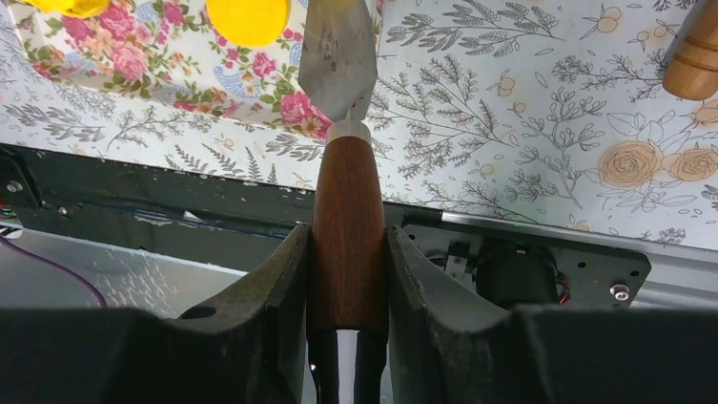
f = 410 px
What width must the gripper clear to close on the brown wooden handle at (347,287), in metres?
0.022
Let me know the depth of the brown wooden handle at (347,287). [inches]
4.3
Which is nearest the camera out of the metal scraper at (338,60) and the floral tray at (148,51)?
metal scraper
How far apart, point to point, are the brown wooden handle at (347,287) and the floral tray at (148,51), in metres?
0.302
